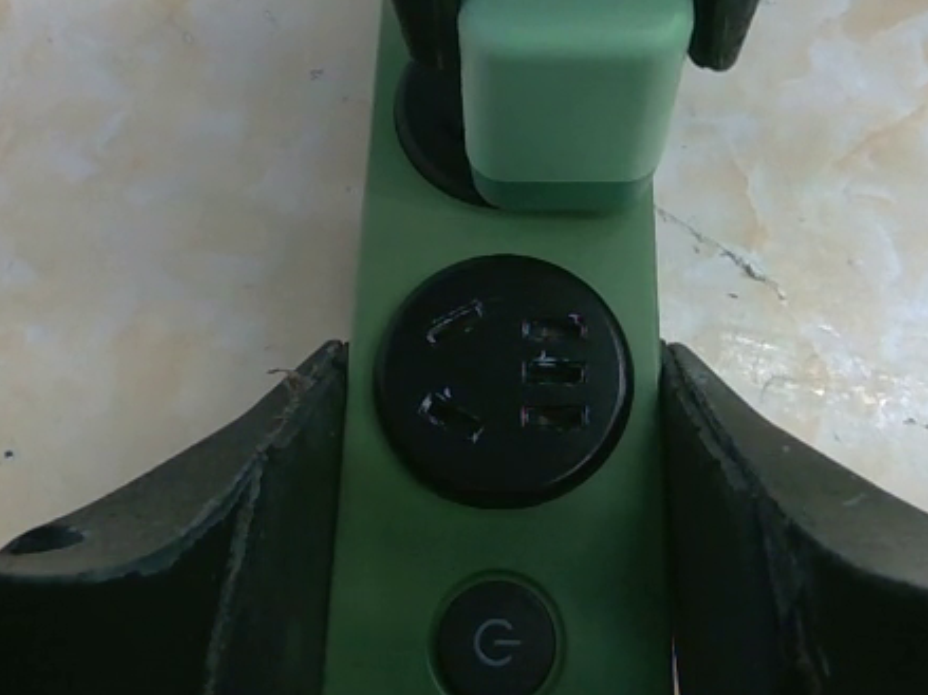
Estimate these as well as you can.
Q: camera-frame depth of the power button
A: approx. 11.5 centimetres
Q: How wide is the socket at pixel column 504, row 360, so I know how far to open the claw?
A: approx. 3.5 centimetres
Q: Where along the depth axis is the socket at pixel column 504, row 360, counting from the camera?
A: approx. 12.7 centimetres
